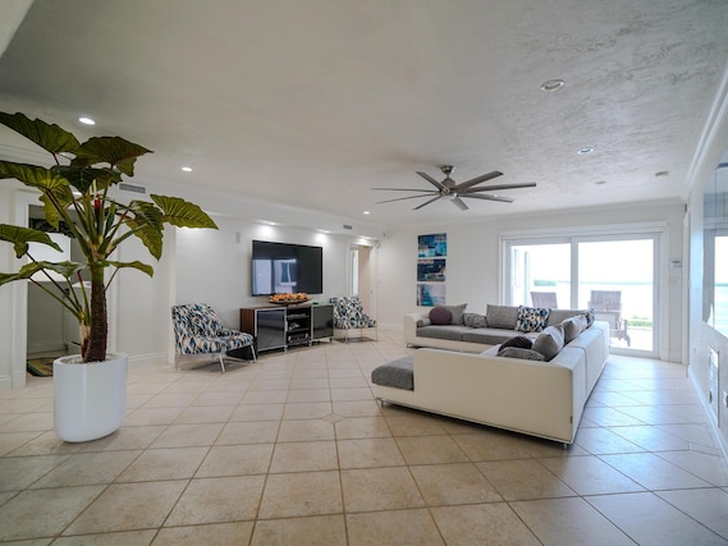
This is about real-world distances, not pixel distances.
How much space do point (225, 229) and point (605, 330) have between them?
606cm

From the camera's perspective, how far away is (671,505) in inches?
82.0

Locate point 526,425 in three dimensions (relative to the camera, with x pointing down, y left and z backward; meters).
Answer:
(1.19, -1.27, -2.88)

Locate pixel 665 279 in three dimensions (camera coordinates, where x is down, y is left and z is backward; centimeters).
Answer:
(10, -489, -590)

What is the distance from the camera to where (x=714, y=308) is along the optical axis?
2.59 metres

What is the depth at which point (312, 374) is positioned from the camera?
4.93 metres

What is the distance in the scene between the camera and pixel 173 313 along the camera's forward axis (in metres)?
5.11

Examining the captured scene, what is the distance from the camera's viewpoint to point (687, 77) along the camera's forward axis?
7.71 feet

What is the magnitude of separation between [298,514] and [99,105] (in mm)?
3219

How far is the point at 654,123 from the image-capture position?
304 centimetres

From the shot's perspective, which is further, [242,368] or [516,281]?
[516,281]

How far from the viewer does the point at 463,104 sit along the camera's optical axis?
9.04 ft

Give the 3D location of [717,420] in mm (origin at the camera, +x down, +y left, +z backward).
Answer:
(1163, -2791, -2874)

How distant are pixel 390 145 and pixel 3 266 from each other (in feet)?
14.5

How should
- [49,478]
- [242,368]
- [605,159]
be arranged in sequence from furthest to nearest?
[242,368]
[605,159]
[49,478]

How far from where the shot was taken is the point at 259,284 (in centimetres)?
658

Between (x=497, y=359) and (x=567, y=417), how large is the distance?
2.06 feet

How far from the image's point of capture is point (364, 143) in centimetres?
358

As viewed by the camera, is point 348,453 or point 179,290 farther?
point 179,290

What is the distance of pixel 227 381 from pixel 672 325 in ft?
22.1

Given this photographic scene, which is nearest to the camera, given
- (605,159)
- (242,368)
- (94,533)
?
(94,533)

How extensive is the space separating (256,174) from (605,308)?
20.3 feet

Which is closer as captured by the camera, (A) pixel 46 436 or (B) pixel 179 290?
(A) pixel 46 436
